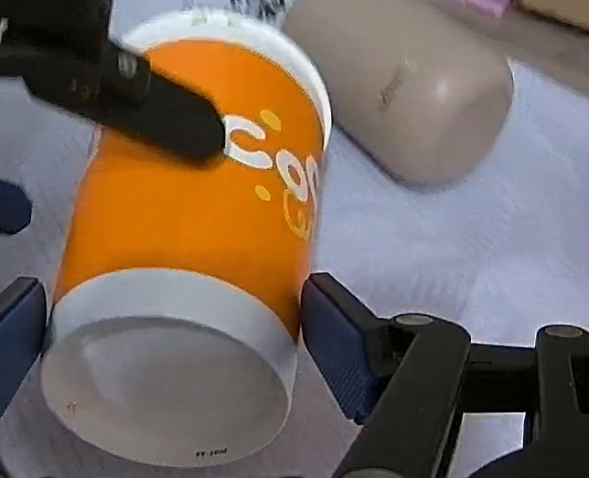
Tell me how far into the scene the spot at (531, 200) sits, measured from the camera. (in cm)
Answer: 33.3 cm
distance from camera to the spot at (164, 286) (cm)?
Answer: 12.3 cm
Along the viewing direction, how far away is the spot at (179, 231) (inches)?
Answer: 5.2 in
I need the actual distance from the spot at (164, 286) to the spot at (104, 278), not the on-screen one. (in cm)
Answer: 1.2 cm
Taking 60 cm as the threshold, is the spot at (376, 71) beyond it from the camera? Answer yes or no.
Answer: No
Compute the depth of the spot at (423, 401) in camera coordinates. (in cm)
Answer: 8.0 cm
